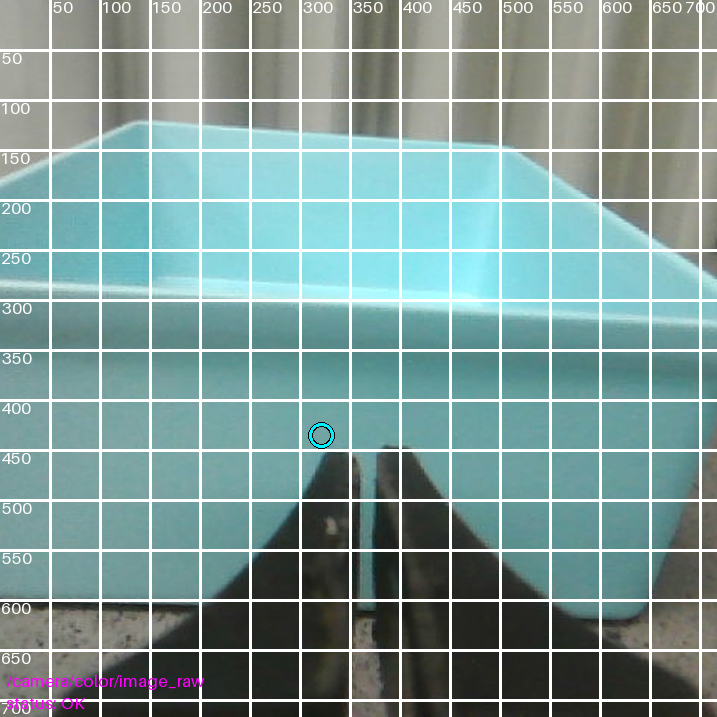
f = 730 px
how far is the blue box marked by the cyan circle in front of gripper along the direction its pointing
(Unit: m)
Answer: 0.078
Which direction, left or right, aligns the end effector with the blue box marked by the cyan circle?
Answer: left
